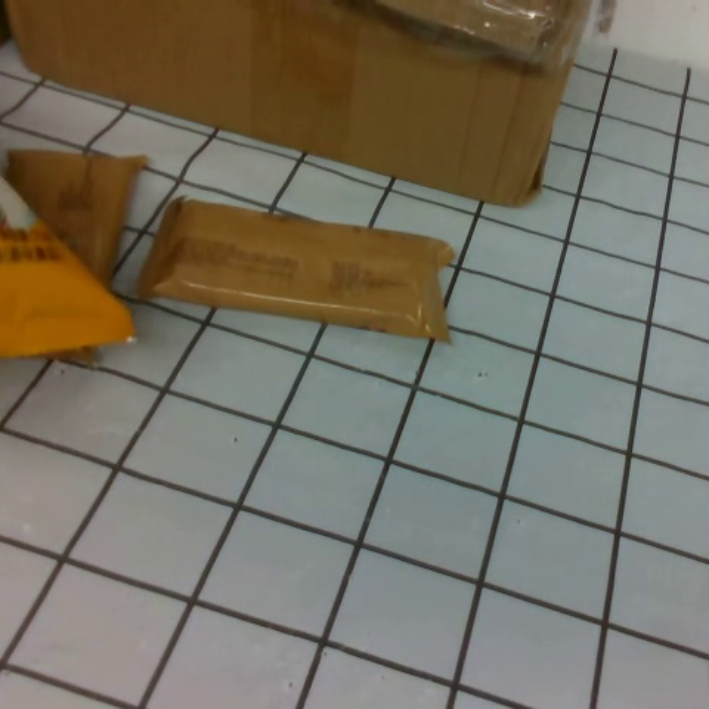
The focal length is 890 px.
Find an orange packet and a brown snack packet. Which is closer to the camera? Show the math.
Orange packet: at (31, 302), depth ≈ 31.5 cm
Brown snack packet: at (219, 257), depth ≈ 39.3 cm
Compare the depths: 31.5 < 39.3
Closer to the camera: orange packet
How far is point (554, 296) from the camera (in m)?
0.434
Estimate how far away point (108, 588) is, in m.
0.315
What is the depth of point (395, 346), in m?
0.400
